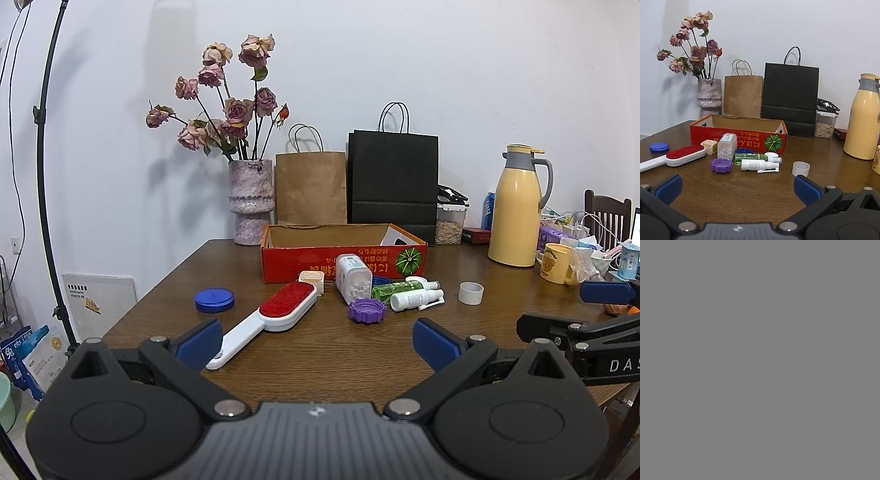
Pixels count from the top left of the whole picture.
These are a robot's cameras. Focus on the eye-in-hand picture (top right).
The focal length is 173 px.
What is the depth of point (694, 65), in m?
0.743
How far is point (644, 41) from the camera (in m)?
0.972
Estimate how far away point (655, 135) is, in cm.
67.9
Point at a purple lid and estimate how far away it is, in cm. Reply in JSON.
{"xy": [721, 165], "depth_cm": 40.8}
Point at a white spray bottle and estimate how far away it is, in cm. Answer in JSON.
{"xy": [759, 165], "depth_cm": 42.2}
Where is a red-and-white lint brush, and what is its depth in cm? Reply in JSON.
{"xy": [669, 159], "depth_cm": 41.5}
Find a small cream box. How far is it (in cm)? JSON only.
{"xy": [710, 146], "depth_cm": 51.7}
